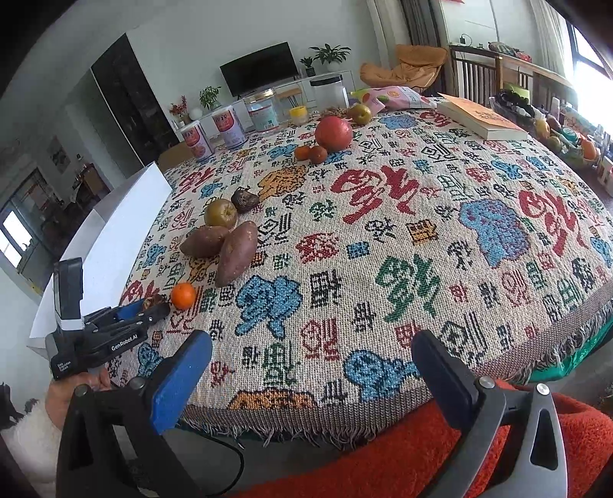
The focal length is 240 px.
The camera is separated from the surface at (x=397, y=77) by 1.43m.
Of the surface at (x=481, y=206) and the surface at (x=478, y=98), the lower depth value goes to the surface at (x=481, y=206).
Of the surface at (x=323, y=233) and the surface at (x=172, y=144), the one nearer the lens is the surface at (x=323, y=233).
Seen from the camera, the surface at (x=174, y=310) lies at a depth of 0.26m.
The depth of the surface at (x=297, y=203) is 0.32m.
